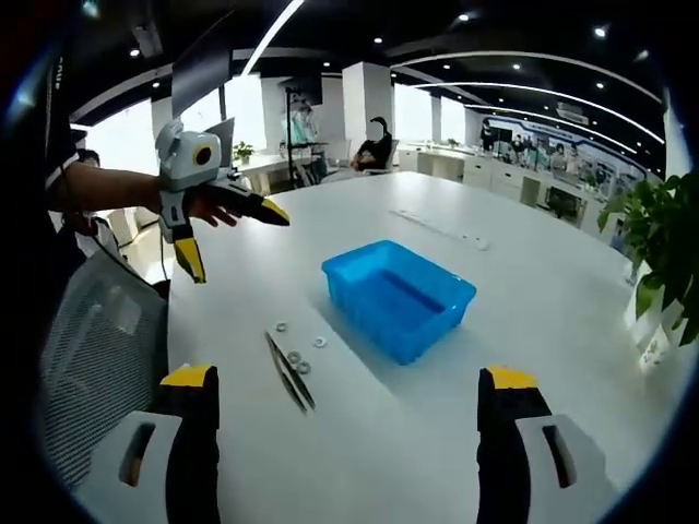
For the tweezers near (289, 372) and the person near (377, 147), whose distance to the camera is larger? The person.
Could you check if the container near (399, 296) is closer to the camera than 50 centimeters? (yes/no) Yes.
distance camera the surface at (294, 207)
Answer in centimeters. Roughly 69.8 centimeters.
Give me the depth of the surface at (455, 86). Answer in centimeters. Roughly 388.0 centimeters.
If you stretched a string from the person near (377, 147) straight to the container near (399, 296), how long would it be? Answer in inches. Roughly 90.2 inches.
